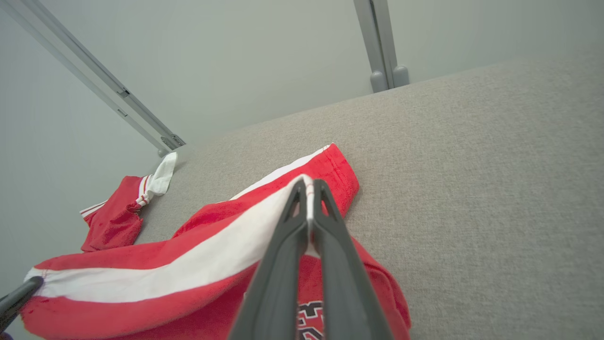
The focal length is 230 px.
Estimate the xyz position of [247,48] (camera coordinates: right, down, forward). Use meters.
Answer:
(-0.169, -0.381, 0.727)

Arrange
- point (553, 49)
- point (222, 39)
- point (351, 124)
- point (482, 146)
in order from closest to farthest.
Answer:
point (482, 146)
point (351, 124)
point (553, 49)
point (222, 39)

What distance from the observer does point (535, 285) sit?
155mm

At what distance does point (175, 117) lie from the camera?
3.453ft

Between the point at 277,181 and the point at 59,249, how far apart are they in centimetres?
83.8

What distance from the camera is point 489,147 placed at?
23.5 centimetres

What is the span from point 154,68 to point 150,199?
2.107 ft

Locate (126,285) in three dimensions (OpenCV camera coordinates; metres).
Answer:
(-0.138, 0.092, 0.179)

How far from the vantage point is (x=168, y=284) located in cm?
15.9

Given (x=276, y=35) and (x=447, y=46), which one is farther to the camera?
(x=276, y=35)

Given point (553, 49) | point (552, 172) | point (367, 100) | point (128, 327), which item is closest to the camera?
point (128, 327)

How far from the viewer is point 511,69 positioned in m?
0.30

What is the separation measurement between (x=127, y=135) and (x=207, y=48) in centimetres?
49.4

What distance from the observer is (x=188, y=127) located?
3.559 feet

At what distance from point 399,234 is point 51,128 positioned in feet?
3.41

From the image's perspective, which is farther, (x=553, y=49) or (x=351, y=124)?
(x=553, y=49)

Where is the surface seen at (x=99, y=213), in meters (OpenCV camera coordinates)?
(-0.422, 0.091, 0.474)

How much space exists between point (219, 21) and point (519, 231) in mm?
818

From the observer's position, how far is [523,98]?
0.26 meters

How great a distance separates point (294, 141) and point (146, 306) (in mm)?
291

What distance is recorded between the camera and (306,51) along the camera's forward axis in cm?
69.4

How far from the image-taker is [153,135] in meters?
1.04

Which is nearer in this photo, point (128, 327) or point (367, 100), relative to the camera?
point (128, 327)
